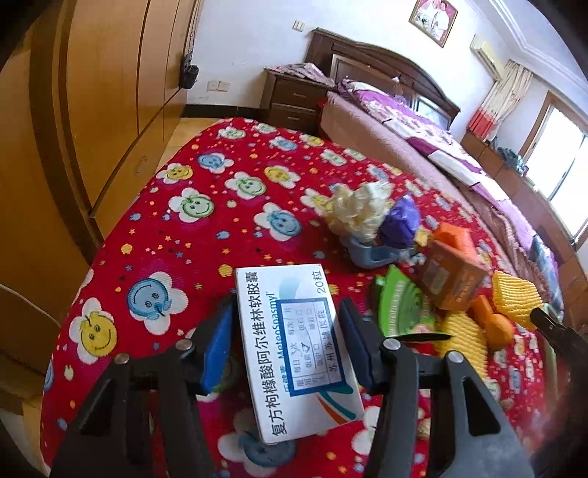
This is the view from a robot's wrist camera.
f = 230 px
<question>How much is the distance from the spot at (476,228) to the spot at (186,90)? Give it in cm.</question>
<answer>about 189.4 centimetres</answer>
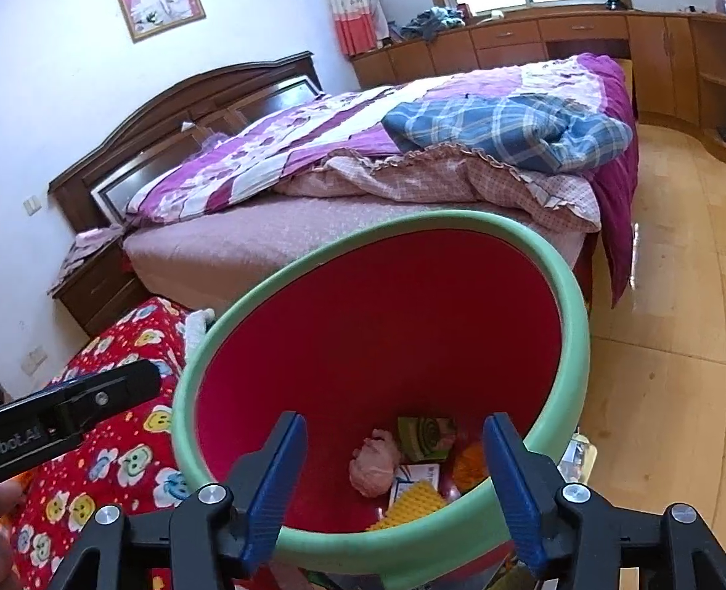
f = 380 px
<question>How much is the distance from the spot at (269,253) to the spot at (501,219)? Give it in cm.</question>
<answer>about 59.3 centimetres</answer>
